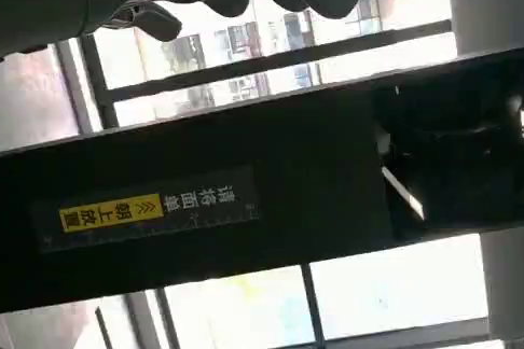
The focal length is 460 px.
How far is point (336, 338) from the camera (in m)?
2.640
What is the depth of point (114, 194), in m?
0.395
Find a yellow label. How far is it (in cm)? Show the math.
Position in the image: (131, 210)
Edges: (60, 221), (161, 205)
Apparent size = sqrt((161 - 60)^2 + (221 - 205)^2) = 102 px
Real size ≈ 9.2 cm
Distance from the camera = focal length * real size / apparent size = 460 * 9.2 / 102 = 41.5 cm
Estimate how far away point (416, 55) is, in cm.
229.2
